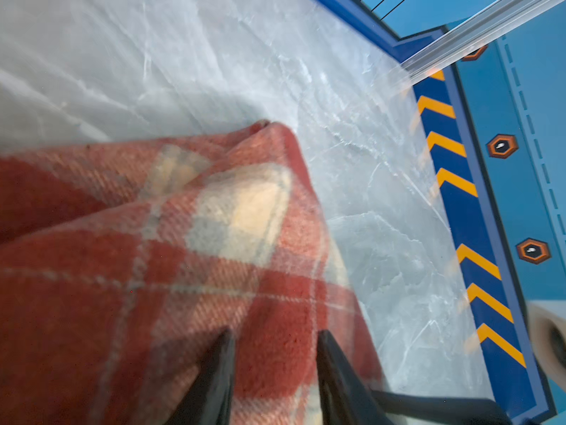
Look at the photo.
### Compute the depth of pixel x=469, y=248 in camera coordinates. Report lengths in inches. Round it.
Around 21 in.

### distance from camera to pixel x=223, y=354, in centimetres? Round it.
Roughly 8 cm from the viewpoint.

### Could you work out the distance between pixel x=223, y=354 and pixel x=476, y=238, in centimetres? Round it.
Best guess: 63 cm.

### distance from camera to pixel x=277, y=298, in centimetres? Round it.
11 cm.

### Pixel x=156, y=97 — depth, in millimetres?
The camera is 137 mm from pixel x=156, y=97.

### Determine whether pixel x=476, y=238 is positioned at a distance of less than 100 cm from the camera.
Yes.

